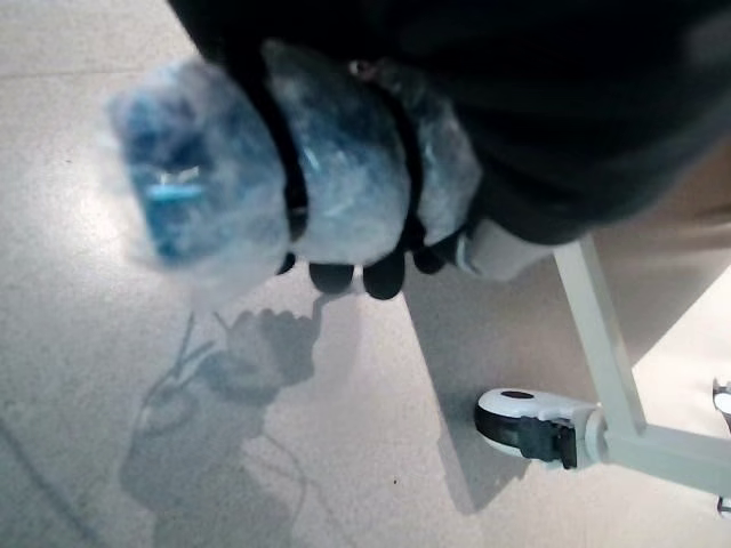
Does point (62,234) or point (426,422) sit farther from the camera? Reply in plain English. That would be point (426,422).
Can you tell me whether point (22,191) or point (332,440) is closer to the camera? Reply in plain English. Looks like point (22,191).
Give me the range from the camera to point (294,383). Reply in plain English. Somewhere near 39.5 cm.
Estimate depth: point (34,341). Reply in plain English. I'd estimate 29.3 cm.
